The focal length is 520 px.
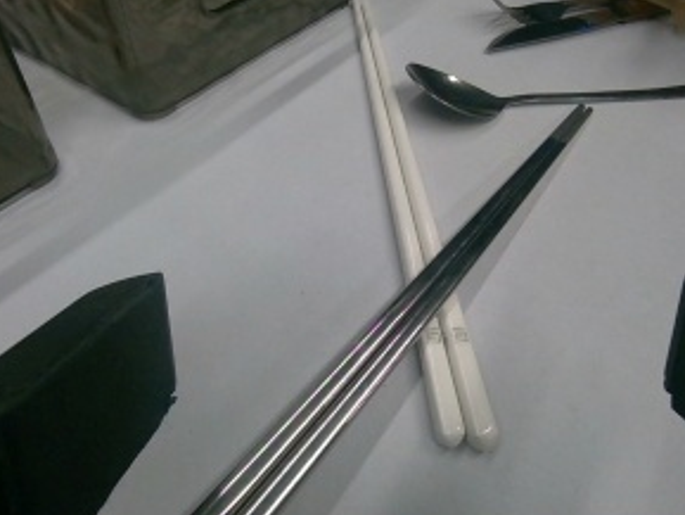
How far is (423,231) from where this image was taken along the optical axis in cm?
18.4

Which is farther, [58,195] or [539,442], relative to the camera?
[58,195]

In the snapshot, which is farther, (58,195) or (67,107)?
(67,107)

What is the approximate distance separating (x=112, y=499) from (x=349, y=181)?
0.420ft

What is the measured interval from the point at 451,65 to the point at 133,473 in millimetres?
225

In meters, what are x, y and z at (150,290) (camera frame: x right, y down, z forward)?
(-0.029, 0.005, 0.080)

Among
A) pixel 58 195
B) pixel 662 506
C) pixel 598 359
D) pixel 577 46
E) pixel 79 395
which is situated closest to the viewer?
pixel 79 395

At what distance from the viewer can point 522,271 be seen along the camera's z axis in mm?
178

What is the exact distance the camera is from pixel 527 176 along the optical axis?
0.680 ft

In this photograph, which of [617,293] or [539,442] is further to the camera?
[617,293]

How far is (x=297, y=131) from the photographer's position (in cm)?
21.6

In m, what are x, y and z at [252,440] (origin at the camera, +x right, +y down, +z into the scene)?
(-0.023, 0.048, 0.137)

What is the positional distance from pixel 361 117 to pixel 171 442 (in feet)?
0.496

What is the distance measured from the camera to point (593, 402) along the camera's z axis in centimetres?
14.9

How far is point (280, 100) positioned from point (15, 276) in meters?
0.123

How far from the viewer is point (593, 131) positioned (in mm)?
233

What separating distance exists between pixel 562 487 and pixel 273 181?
5.45 inches

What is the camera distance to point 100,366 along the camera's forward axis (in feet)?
0.224

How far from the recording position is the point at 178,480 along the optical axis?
12.9cm

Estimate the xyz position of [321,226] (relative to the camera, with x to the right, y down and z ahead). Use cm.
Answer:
(-0.7, -1.1, 18.4)

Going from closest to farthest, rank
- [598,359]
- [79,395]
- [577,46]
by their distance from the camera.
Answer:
[79,395]
[598,359]
[577,46]

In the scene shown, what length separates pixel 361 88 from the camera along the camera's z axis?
0.782 feet

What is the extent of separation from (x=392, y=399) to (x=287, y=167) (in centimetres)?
10.0
